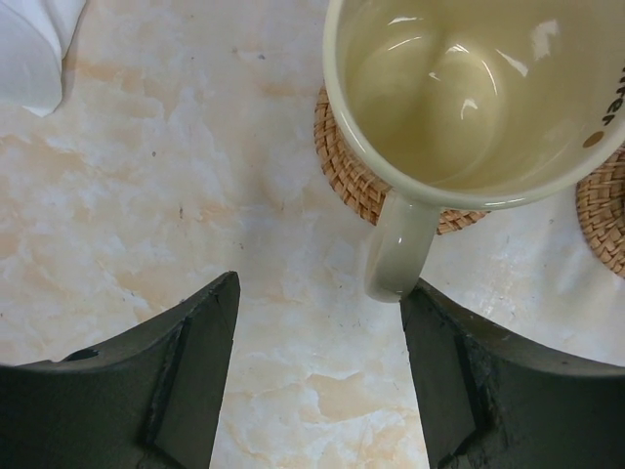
The white cloth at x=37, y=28: how far in front of the fingers, along the direction the hand points? [inches]
Answer: 4.4
In 3D, how far are the fingertips from the coaster at x=361, y=190? [inches]
Answer: 2.5
Would moving the gripper 0.8 inches in its pointing direction leave it still before the white cup? Write 1 for yes and 0 for no.
Answer: 1
How much do the fingers need to go left or right to get in line with the white cup? [inches] Positive means left.
Answer: -3.0
Does reaching the white cloth mean moving the hand left or right?
Answer: left
